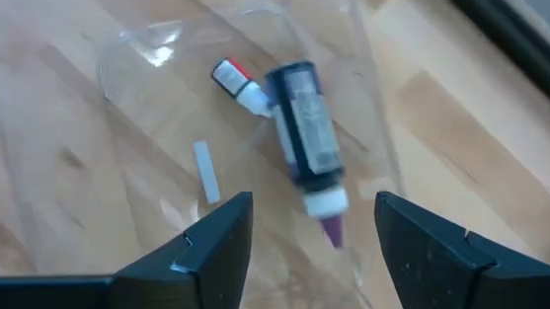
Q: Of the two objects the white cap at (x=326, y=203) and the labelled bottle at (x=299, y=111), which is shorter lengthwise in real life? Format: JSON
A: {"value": "white cap"}
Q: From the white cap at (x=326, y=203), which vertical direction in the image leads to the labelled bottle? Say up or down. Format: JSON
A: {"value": "up"}
